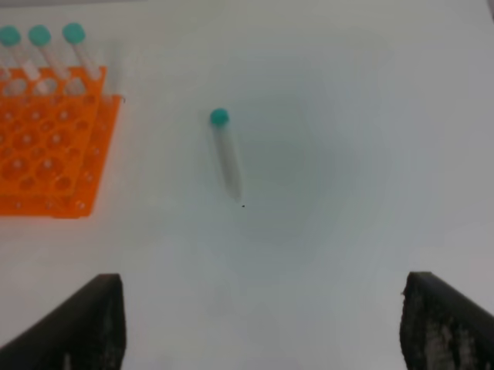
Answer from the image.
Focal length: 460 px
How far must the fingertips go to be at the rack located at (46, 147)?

40.8 centimeters

